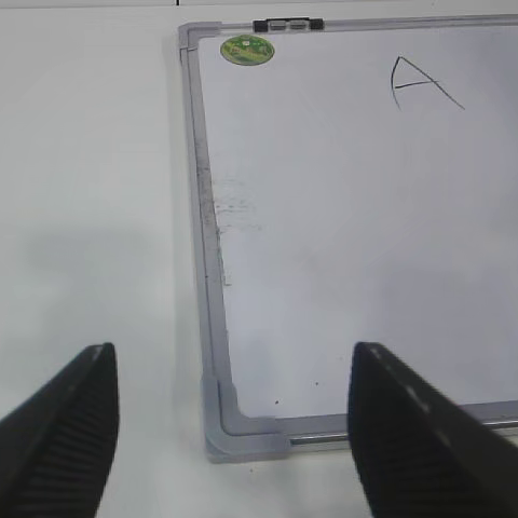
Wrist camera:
Determine how far the end effector tips are from the blackboard at pixel (221, 325). (in cm) Leave out the unit. -> 22.6
